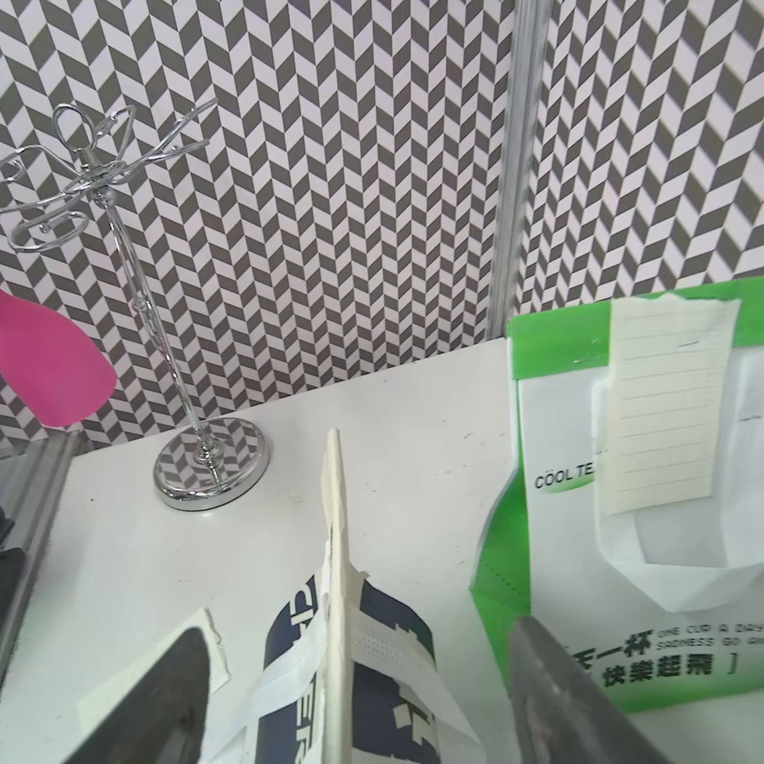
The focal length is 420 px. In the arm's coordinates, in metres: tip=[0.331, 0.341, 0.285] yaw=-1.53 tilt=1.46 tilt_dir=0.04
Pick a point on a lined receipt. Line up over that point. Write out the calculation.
Lined receipt: at (660, 403)
Spot straight below the gripper: below the image
Gap right in the image ≈ 0.167 m
Gap up in the image ≈ 0.135 m
Image right, in the arm's axes = (cos(yaw), sin(yaw)) = (cos(-1.53), sin(-1.53)) = (0.041, -0.999)
Image up, in the arm's axes = (-sin(yaw), cos(yaw)) = (0.999, 0.041)
Move = gap right * image right + gap up * image up = 0.167 * (0.041, -0.999) + 0.135 * (0.999, 0.041) = (0.142, -0.161) m
Goal = tip + move = (0.331, 0.341) + (0.142, -0.161) = (0.473, 0.180) m
Distance to move = sqrt(0.142^2 + (-0.161)^2) = 0.215 m
Already lined up (within 0.02 m)? 0.215 >= 0.02, so no
